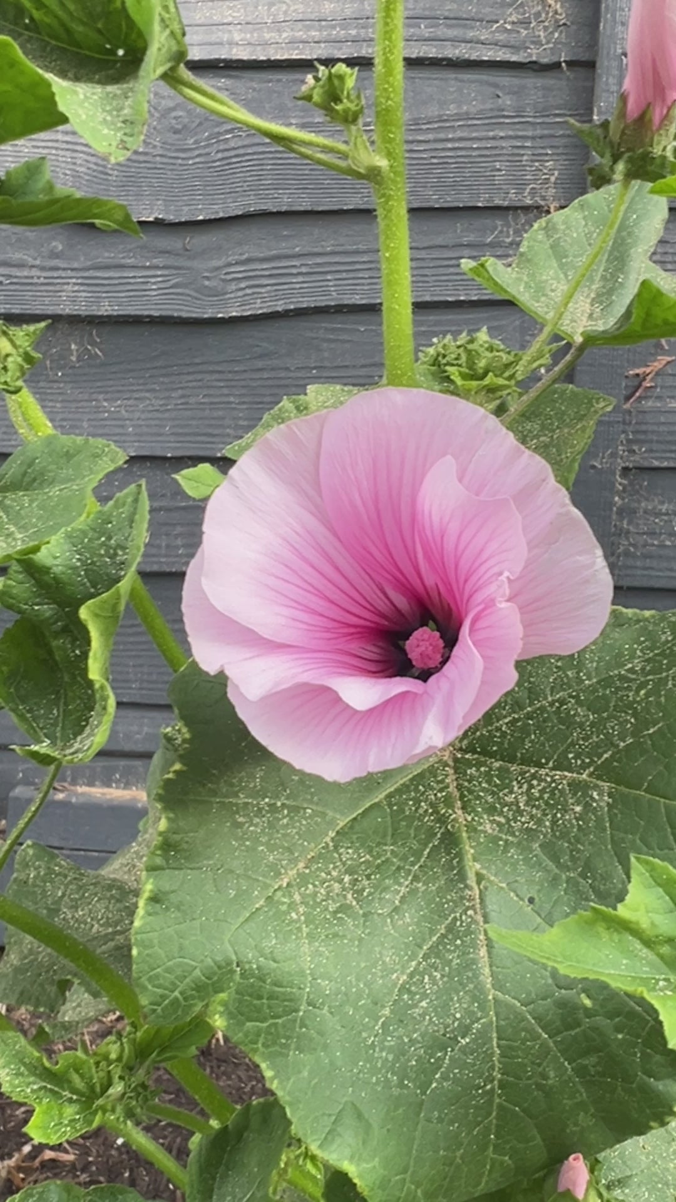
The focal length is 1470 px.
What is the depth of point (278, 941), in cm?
33.8
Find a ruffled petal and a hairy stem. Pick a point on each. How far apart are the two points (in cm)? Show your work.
Ruffled petal: at (289, 548), depth ≈ 32.1 cm
Hairy stem: at (263, 126), depth ≈ 32.9 cm
Difference in the image plane ≈ 9.5 cm
Depth difference = 32.9 - 32.1 = 0.8 cm
Distance = √(difference in the image plane² + depth difference²) = √(9.5² + 0.8²) = 9.5 cm
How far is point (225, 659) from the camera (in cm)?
31.0
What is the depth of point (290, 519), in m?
0.320
